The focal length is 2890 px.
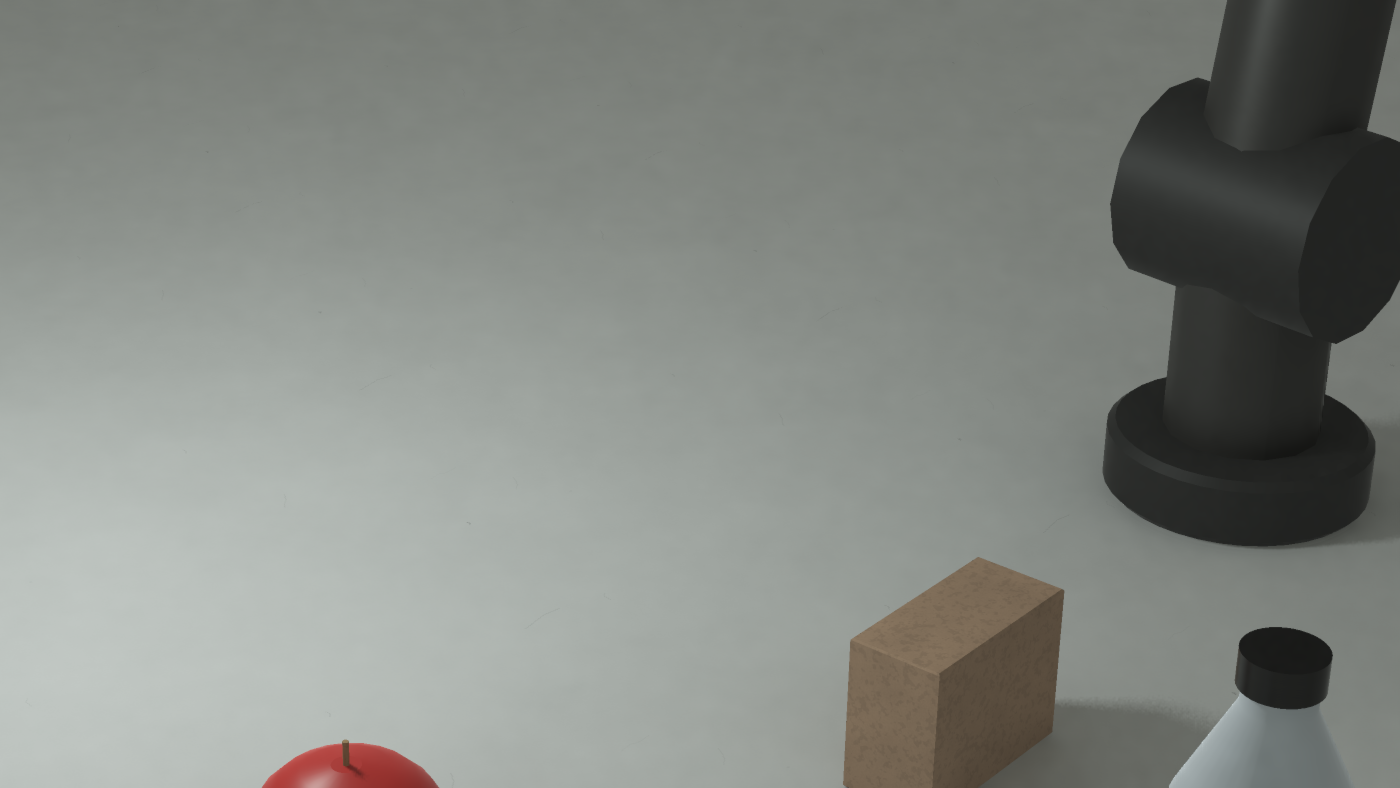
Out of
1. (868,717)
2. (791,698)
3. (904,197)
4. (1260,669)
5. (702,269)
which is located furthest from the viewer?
(904,197)

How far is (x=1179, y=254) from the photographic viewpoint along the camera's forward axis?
138.5cm

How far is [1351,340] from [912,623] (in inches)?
21.13

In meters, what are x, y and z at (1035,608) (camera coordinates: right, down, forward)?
(0.140, 0.090, 1.205)

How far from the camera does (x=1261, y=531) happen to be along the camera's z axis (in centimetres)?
140.1

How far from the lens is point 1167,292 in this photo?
1.688 meters

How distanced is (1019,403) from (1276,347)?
0.193 m

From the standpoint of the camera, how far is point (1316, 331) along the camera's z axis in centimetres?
136.2

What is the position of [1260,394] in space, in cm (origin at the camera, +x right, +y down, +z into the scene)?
(27.2, 0.0, 140.0)

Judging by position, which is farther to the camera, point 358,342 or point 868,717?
point 358,342

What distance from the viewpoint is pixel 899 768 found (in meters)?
1.186

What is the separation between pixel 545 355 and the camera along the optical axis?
1.591 m

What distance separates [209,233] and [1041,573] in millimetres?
609

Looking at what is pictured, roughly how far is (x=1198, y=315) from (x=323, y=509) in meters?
0.438

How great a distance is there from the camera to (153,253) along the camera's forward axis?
170.9 cm

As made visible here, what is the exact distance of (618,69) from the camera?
6.632ft

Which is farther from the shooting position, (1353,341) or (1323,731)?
(1353,341)
